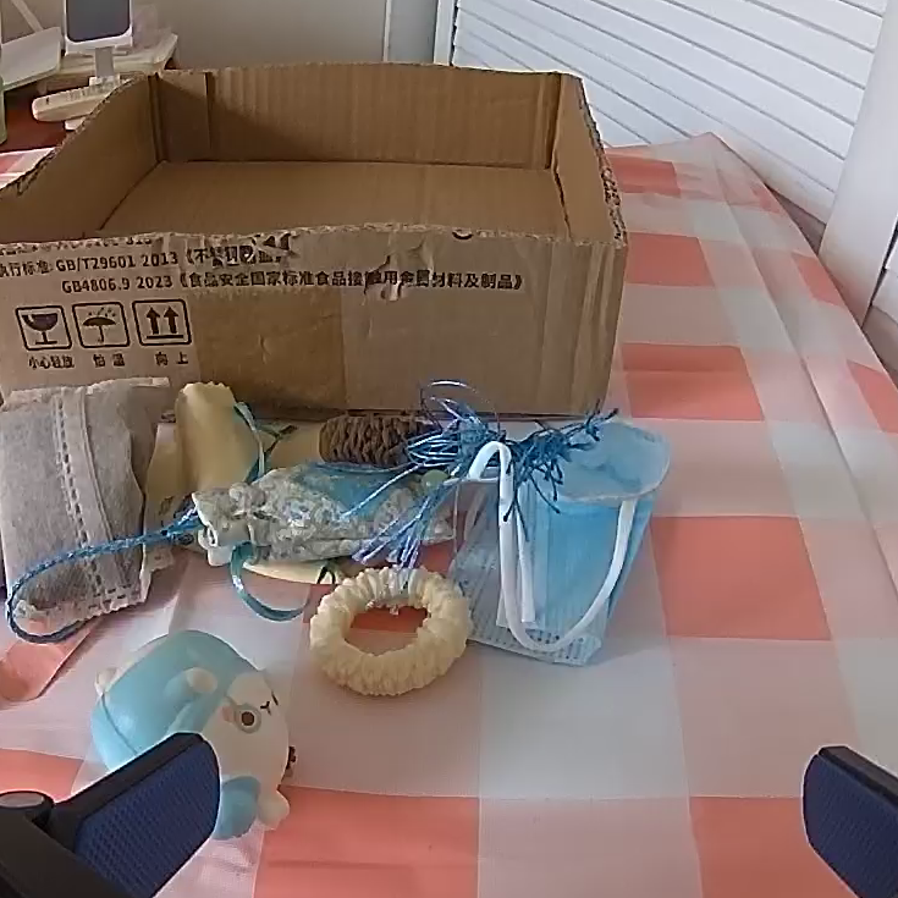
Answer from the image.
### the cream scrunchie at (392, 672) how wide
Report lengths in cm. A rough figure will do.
5 centimetres wide.

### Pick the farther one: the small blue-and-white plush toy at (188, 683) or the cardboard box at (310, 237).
It's the cardboard box.

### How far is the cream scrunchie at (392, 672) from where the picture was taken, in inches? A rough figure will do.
Maybe 10 inches.

